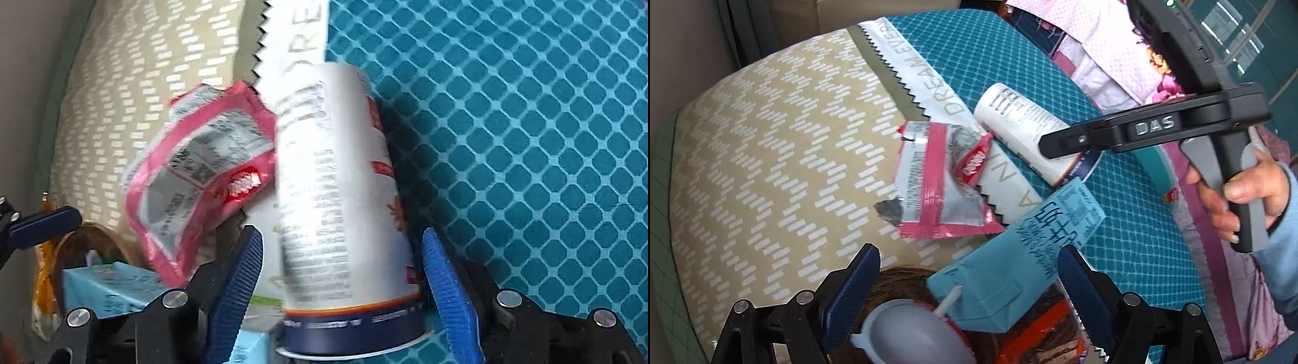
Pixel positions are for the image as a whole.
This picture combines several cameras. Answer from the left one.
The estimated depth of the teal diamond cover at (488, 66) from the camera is 14.7 cm.
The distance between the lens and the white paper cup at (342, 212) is 11.1 cm.
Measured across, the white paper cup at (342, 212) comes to 4.4 cm.
